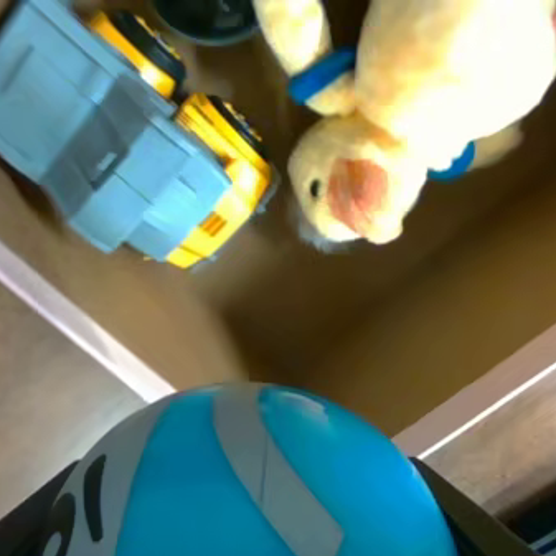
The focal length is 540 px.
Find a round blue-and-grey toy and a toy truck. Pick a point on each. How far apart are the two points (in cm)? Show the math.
Round blue-and-grey toy: at (243, 492), depth ≈ 6.5 cm
Toy truck: at (155, 175), depth ≈ 15.5 cm
Offset in the image plane ≈ 6.5 cm
Depth offset = 15.5 - 6.5 = 9.0 cm
Straight-line distance = √(offset in the image plane² + depth offset²) = √(6.5² + 9.0²) = 11.1 cm
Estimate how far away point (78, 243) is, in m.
0.186
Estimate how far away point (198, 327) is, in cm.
22.6
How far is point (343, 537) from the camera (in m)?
0.063
